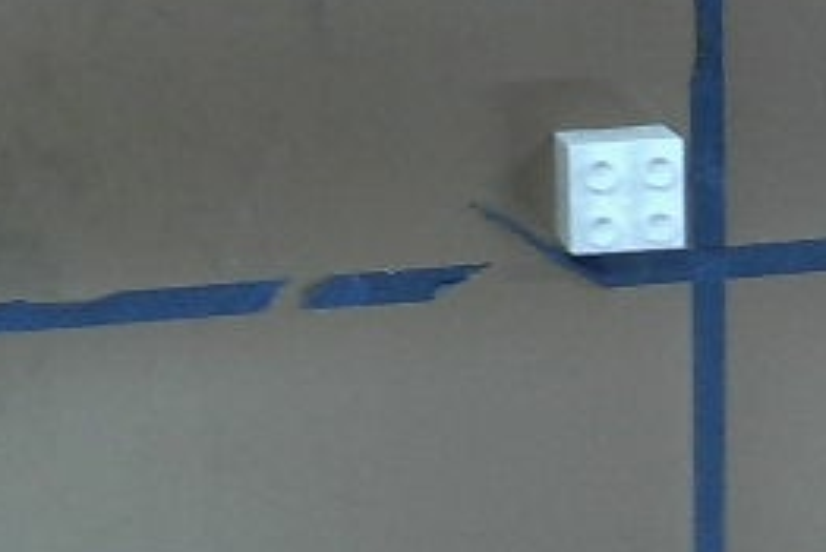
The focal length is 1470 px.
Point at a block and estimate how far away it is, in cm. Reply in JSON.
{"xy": [622, 178], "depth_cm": 40.7}
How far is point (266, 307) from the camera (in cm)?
43.4
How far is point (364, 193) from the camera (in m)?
0.428
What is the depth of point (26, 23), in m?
0.419
